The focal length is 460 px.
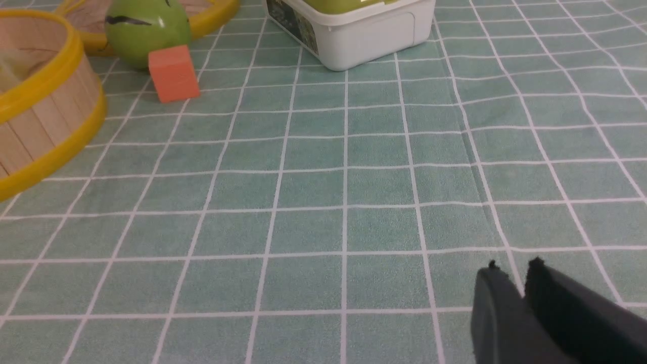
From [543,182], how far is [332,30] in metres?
0.213

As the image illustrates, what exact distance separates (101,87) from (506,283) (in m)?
0.416

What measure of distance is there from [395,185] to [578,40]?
0.899 feet

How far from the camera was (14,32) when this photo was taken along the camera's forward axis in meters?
0.443

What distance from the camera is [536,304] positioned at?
0.097m

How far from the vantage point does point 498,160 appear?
0.330 m

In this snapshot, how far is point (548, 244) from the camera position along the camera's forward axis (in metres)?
0.273

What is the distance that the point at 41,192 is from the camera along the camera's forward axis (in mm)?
337

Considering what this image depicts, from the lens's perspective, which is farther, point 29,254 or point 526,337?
point 29,254

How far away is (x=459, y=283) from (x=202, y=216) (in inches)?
6.66

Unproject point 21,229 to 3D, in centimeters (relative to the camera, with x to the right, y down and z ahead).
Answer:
(-21.0, 2.6, 31.0)

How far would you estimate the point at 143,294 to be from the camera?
10.44 inches

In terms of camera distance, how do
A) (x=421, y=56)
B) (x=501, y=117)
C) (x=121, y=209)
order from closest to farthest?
(x=121, y=209), (x=501, y=117), (x=421, y=56)

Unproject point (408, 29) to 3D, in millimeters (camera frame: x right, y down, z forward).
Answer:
(71, -153, 436)

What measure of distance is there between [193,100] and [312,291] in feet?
0.780

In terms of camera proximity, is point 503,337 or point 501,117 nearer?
point 503,337

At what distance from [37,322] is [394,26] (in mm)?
358

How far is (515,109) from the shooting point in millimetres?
373

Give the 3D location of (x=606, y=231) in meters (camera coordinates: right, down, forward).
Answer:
(0.164, 0.025, 0.277)

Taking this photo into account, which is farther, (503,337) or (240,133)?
(240,133)

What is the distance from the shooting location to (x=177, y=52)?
1.336 ft

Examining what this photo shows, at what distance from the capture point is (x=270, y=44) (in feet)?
1.595

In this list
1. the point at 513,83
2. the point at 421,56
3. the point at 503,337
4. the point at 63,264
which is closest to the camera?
the point at 503,337
